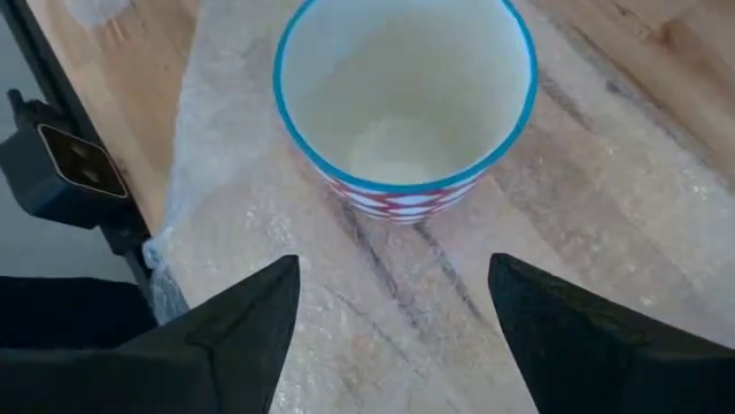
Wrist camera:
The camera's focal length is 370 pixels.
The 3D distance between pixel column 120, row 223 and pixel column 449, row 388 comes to 8.3 inches.
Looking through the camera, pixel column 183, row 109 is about 9.5 inches away.
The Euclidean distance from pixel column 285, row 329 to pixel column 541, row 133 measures 7.4 inches.
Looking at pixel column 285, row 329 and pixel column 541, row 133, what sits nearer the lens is pixel column 285, row 329.
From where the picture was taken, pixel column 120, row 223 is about 8.8 inches away.
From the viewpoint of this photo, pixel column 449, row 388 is 7.3 inches away.
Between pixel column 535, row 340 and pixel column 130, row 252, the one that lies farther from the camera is pixel column 130, row 252.
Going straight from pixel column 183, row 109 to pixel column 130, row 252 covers 3.8 inches.
